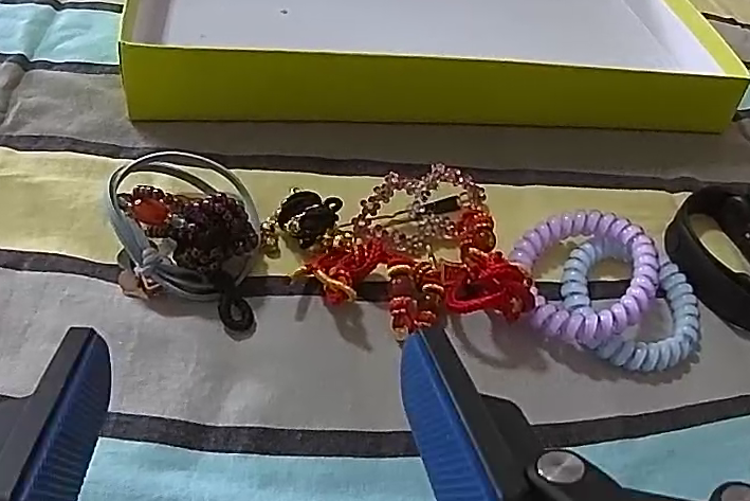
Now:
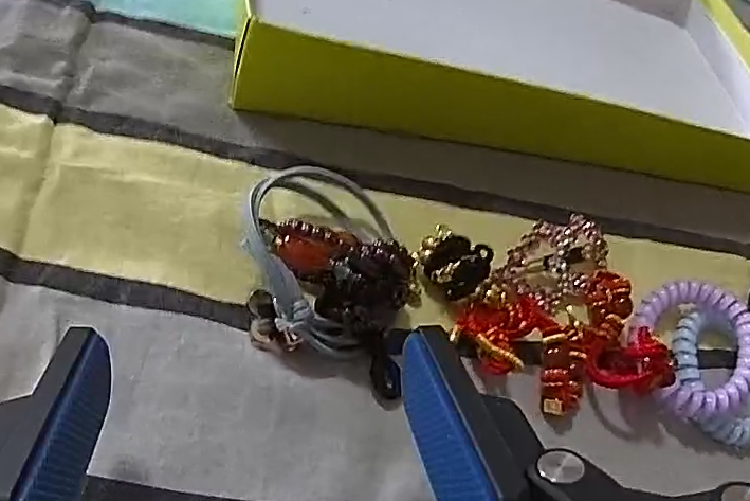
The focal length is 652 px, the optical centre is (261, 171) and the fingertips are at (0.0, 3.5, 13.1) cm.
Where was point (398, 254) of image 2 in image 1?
[225, 204]
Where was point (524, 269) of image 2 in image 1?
[386, 219]
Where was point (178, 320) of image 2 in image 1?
[65, 278]
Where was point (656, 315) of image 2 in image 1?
[536, 250]
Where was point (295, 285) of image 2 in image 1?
[145, 239]
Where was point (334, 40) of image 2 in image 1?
[203, 49]
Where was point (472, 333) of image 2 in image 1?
[314, 271]
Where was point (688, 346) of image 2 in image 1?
[576, 275]
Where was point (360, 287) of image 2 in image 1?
[195, 234]
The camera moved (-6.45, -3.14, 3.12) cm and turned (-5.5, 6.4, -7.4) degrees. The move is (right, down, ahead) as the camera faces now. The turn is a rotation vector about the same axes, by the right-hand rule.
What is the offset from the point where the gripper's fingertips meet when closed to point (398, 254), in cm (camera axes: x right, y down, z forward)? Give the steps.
In image 1: (225, 204)
Lens distortion: small
Corrected for the turn = (225, 204) rotated by (5.5, -6.4, 7.4) degrees = (151, 132)
Disparity in x = 151 - 398 = -247 px
Pixels from centre = 151 - 261 = -110 px
Depth = (focal length * move right - pixels from centre * move ahead) / disparity = (652 * (-6.45) - (-110) * 3.12) / (-247) = (-4205.4 - (-343.2)) / (-247) = -3862.2 / (-247) = 15.6 cm
Right of the camera = (x - centre x) * depth / focal length = (398 - 261) * 15.6 / 652 = 3.3 cm
Down from the camera = (y - centre y) * depth / focal length = (254 - 171) * 15.6 / 652 = 2.0 cm
Offset = (right, down, depth) - fingertips = (3.3, 2.0, 15.6) - (0.0, 3.5, 13.1) = (3.3, -1.5, 2.5) cm
Between the fingers? no
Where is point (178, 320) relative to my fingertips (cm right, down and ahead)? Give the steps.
In image 1: (65, 278)
Lens distortion: small
Corrected for the turn = (65, 278) rotated by (5.5, -6.4, 7.4) degrees = (-24, 186)
Disparity in x = -24 - 178 = -202 px
Pixels from centre = -24 - 261 = -285 px
Depth = (focal length * move right - pixels from centre * move ahead) / disparity = (652 * (-6.45) - (-285) * 3.12) / (-202) = (-4205.4 - (-889.2)) / (-202) = -3316.2 / (-202) = 16.4 cm
Right of the camera = (x - centre x) * depth / focal length = (178 - 261) * 16.4 / 652 = -2.1 cm
Down from the camera = (y - centre y) * depth / focal length = (320 - 171) * 16.4 / 652 = 3.7 cm
Offset = (right, down, depth) - fingertips = (-2.1, 3.7, 16.4) - (0.0, 3.5, 13.1) = (-2.1, 0.2, 3.3) cm
Between the fingers? no
